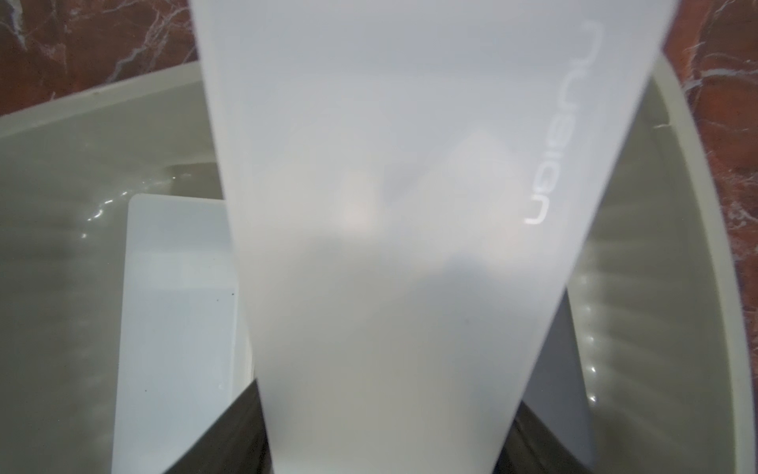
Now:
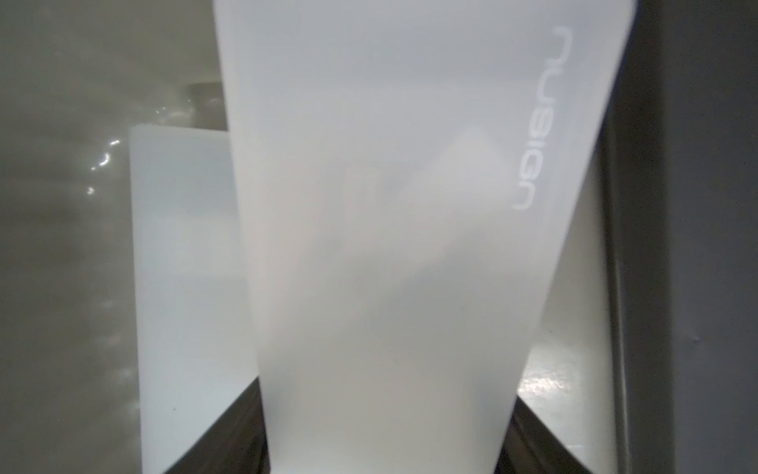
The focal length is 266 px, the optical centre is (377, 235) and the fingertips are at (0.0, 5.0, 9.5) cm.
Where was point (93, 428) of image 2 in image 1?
[65, 424]
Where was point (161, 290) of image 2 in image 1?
[142, 301]
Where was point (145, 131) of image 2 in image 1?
[140, 196]
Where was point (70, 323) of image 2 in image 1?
[56, 336]
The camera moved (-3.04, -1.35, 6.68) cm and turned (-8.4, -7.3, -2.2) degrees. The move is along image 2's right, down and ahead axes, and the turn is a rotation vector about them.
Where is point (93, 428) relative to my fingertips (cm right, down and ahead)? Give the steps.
Match in image 1: (65, 424)
Lens distortion: small
With the camera's turn undone = (65, 424) rotated by (8.4, 7.3, 2.2) degrees = (149, 344)
Parallax in y = 344 - 428 = -84 px
Pixels from centre = 344 - 235 = 109 px
Depth = (focal length * move down - pixels from centre * move ahead) / parallax = (266 * (-1.35) - 109 * 6.68) / (-84) = (-359.1 - 728.12) / (-84) = -1087.22 / (-84) = 12.9 cm
Right of the camera ~ -13.9 cm
Down from the camera ~ 8.8 cm
Offset = (right, down, depth) - fingertips = (-13.9, 8.8, 12.9) - (0.0, 5.0, 9.5) = (-13.9, 3.8, 3.4) cm
Between the fingers? no
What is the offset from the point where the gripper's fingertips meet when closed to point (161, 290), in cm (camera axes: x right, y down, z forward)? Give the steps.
Match in image 1: (142, 301)
Lens distortion: small
With the camera's turn undone = (142, 301) rotated by (8.4, 7.3, 2.2) degrees = (199, 249)
Parallax in y = 249 - 290 = -41 px
Pixels from centre = 249 - 235 = 14 px
Depth = (focal length * move down - pixels from centre * move ahead) / parallax = (266 * (-1.35) - 14 * 6.68) / (-41) = (-359.1 - 93.52) / (-41) = -452.62 / (-41) = 11.0 cm
Right of the camera = (x - centre x) * depth / focal length = (161 - 377) * 11.0 / 266 = -8.9 cm
Down from the camera = (y - centre y) * depth / focal length = (290 - 235) * 11.0 / 266 = 2.3 cm
Offset = (right, down, depth) - fingertips = (-8.9, 2.3, 11.0) - (0.0, 5.0, 9.5) = (-8.9, -2.7, 1.5) cm
Between the fingers? no
